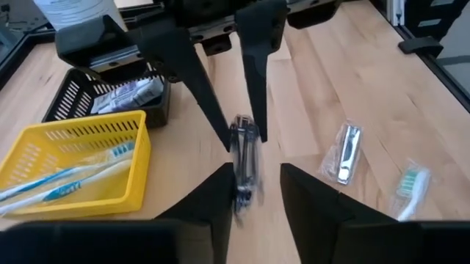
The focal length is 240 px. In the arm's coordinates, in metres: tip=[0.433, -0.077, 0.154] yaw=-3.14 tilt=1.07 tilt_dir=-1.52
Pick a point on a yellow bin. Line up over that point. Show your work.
Yellow bin: at (54, 143)
Going straight down, the gripper lands at: (263, 260)
Gap right in the picture ~ -0.255 m
Gap up in the picture ~ 0.130 m
Picture right, in the arm's axes = (cos(yaw), sin(yaw)) = (cos(-3.14), sin(-3.14)) = (-1.000, -0.002)
Picture up, in the arm's axes = (-sin(yaw), cos(yaw)) = (0.002, -1.000)
Move = gap right * picture right + gap up * picture up = -0.255 * (-1.000, -0.002) + 0.130 * (0.002, -1.000) = (0.255, -0.129) m
Goal = tip + move = (0.433, -0.077) + (0.255, -0.129) = (0.688, -0.206) m
Length of the move = sqrt(0.255**2 + (-0.129)**2) = 0.286 m
Lined up before the move (within 0.02 m)? 0.286 >= 0.02, so no
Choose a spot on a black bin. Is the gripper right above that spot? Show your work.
Black bin: at (81, 89)
Going straight down, the gripper lands at: (263, 260)
Gap right in the picture ~ -0.257 m
Gap up in the picture ~ 0.227 m
Picture right, in the arm's axes = (cos(yaw), sin(yaw)) = (cos(-3.14), sin(-3.14)) = (-1.000, -0.002)
Picture up, in the arm's axes = (-sin(yaw), cos(yaw)) = (0.002, -1.000)
Move = gap right * picture right + gap up * picture up = -0.257 * (-1.000, -0.002) + 0.227 * (0.002, -1.000) = (0.257, -0.226) m
Goal = tip + move = (0.433, -0.077) + (0.257, -0.226) = (0.690, -0.303) m
Length of the move = sqrt(0.257**2 + (-0.226)**2) = 0.342 m
Lined up (within 0.02 m)? 0.342 >= 0.02, so no
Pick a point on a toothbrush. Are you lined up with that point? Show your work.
Toothbrush: at (415, 180)
Going straight down, the gripper lands at: (263, 260)
Gap right in the picture ~ 0.158 m
Gap up in the picture ~ 0.065 m
Picture right, in the arm's axes = (cos(yaw), sin(yaw)) = (cos(-3.14), sin(-3.14)) = (-1.000, -0.002)
Picture up, in the arm's axes = (-sin(yaw), cos(yaw)) = (0.002, -1.000)
Move = gap right * picture right + gap up * picture up = 0.158 * (-1.000, -0.002) + 0.065 * (0.002, -1.000) = (-0.158, -0.065) m
Goal = tip + move = (0.433, -0.077) + (-0.158, -0.065) = (0.275, -0.142) m
Length of the move = sqrt((-0.158)**2 + (-0.065)**2) = 0.171 m
Lined up (within 0.02 m)? 0.171 >= 0.02, so no
